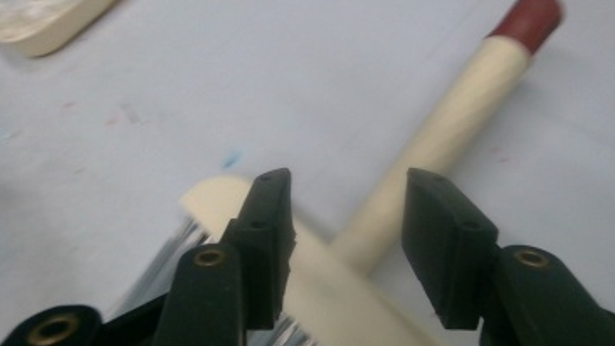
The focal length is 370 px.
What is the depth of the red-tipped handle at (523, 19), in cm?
16.9
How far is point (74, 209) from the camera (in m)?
0.213
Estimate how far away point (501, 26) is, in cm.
17.3
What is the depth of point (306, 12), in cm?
24.1
